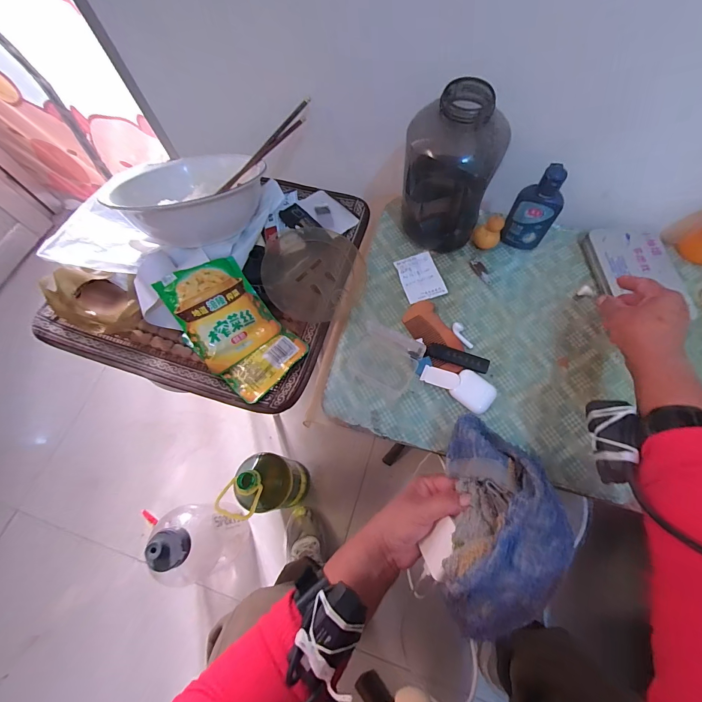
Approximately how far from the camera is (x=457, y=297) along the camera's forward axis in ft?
1.611

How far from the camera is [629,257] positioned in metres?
0.475

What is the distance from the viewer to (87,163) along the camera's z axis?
1.052m

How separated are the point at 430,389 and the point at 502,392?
0.306 ft

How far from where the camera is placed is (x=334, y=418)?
1.442 ft

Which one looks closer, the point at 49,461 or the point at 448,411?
the point at 448,411

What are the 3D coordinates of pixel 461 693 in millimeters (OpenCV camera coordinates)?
(228, 704, 685)

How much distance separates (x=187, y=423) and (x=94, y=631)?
50.6cm

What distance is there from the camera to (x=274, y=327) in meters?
0.470

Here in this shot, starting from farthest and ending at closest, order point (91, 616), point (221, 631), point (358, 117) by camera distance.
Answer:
point (91, 616), point (358, 117), point (221, 631)

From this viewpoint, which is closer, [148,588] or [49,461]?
[148,588]

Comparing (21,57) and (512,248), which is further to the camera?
(21,57)

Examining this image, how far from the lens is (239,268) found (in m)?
0.471

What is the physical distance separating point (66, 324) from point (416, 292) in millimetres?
499

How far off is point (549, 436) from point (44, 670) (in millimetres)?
1167

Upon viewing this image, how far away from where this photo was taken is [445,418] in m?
0.429

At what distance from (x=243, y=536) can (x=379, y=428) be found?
1.861 ft

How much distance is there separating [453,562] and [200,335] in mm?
375

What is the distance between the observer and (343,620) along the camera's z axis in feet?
0.929

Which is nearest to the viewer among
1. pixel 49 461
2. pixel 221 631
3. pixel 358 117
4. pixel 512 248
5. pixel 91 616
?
pixel 221 631

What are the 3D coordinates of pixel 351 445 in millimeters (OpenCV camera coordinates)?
(2, 247, 887)

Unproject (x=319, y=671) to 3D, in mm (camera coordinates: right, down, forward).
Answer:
(-25, 256, 271)

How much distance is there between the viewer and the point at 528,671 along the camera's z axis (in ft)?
1.448
